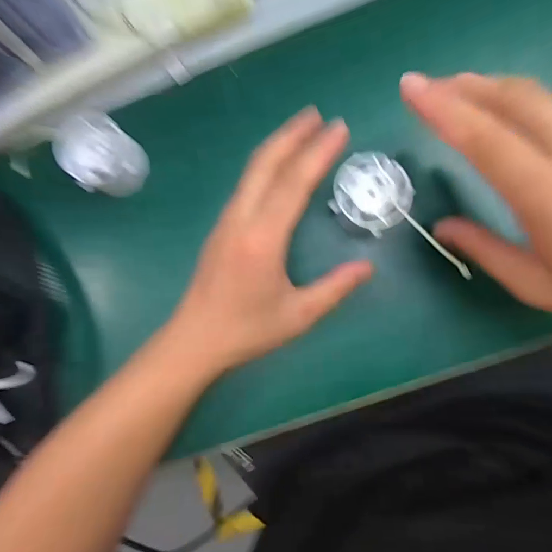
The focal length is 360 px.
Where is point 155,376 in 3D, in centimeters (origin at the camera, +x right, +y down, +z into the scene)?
(-8.1, 6.7, 24.2)

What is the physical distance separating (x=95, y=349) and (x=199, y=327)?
125 millimetres

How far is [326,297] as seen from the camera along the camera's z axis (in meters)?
0.24

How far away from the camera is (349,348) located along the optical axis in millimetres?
302

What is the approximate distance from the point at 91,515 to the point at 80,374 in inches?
4.11

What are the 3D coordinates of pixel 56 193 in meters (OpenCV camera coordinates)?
(-0.184, -0.070, 0.304)

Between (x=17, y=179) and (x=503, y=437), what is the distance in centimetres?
49.3

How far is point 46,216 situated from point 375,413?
0.38 metres

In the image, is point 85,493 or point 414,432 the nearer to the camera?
point 85,493

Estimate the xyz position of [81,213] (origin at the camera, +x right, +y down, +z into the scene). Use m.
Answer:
(-0.169, -0.054, 0.314)

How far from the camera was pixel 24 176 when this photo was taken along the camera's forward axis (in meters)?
0.29

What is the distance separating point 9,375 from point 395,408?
1.193 feet

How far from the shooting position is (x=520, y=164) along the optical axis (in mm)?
158

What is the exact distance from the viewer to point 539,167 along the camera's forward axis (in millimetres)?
155

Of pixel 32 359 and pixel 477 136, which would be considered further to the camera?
pixel 32 359

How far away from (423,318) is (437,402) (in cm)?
14.6

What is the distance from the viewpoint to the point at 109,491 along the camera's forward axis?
0.24m

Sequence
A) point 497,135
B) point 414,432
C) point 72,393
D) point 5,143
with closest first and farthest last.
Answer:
point 497,135, point 5,143, point 72,393, point 414,432

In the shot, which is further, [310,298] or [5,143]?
[5,143]

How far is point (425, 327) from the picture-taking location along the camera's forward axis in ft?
0.99

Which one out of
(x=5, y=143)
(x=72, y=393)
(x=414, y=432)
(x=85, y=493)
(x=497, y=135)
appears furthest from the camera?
(x=414, y=432)

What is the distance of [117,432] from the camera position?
23.5 cm

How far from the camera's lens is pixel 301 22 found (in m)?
0.29
